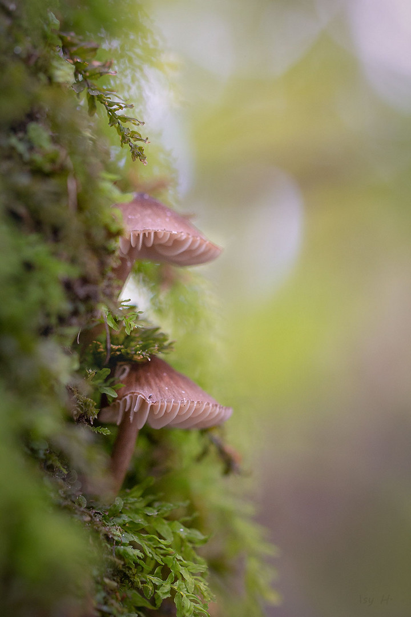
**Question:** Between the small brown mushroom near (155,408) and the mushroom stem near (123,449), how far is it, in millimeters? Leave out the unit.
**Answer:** 8

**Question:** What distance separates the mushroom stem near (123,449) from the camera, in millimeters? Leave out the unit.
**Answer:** 56

